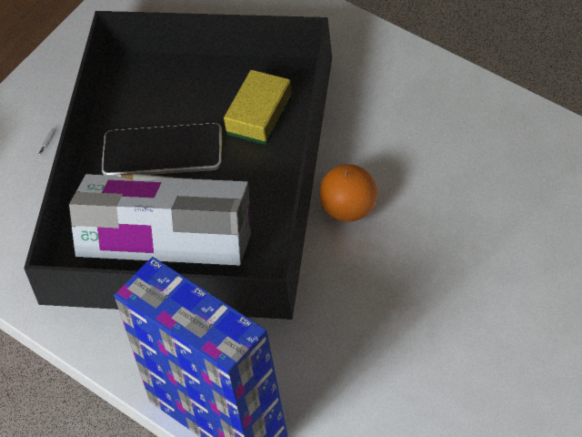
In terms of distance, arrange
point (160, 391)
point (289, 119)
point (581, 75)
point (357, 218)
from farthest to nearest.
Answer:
point (581, 75) → point (289, 119) → point (357, 218) → point (160, 391)

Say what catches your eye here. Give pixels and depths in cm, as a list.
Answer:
- phone (163, 149): 192.6 cm
- box (200, 356): 151.1 cm

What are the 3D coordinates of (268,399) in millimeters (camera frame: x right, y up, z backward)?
(-23, -185, -1596)

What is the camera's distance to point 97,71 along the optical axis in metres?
1.999

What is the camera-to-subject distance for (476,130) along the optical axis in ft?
6.271

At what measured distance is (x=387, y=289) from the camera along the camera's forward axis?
1785 mm

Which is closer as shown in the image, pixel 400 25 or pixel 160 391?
pixel 160 391

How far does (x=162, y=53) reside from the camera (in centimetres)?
203.4

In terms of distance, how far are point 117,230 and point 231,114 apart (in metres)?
0.229

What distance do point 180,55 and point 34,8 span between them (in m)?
0.200

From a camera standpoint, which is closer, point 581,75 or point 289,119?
point 289,119

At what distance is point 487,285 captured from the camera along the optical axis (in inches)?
69.89

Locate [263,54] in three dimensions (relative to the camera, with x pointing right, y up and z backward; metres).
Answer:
(-0.036, 0.212, -2.010)

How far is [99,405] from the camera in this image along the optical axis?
2.497m

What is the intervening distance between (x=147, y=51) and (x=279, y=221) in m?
0.335

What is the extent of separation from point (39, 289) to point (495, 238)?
1.739 feet

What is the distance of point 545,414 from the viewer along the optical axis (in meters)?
1.670

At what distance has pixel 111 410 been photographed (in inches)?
98.05
